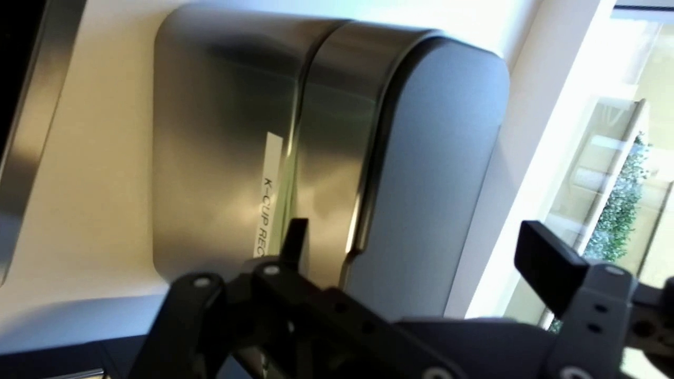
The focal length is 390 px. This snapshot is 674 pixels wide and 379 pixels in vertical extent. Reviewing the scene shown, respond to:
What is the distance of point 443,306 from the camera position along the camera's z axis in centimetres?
26.7

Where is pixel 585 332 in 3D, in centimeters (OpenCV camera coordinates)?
(5.3, 3.0, 8.3)

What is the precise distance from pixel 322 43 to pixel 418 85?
52 millimetres

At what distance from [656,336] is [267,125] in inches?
6.91

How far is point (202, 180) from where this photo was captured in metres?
0.26

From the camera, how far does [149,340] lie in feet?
0.28

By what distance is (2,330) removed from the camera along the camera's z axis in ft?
0.90

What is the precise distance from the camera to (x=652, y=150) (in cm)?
319.7

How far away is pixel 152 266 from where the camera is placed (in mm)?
344

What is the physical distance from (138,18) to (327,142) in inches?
7.64

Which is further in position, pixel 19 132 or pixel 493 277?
pixel 493 277

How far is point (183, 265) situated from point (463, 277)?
1.993 feet

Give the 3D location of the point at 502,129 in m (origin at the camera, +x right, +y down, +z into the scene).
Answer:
(0.320, -0.122, 0.761)

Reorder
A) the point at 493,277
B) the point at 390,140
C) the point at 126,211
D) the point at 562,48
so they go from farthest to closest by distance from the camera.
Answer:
the point at 493,277 → the point at 562,48 → the point at 126,211 → the point at 390,140

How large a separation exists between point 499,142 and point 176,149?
25.66 inches

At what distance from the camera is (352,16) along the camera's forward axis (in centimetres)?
41.7

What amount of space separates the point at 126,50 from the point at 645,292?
12.42 inches

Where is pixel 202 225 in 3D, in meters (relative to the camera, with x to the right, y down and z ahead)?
(-0.094, 0.024, 0.266)

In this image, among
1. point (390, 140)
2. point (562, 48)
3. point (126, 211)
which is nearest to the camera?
point (390, 140)

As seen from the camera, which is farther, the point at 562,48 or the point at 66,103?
the point at 562,48

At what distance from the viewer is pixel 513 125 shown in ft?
2.45

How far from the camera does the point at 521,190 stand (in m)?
0.74

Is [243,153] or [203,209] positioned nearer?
[243,153]
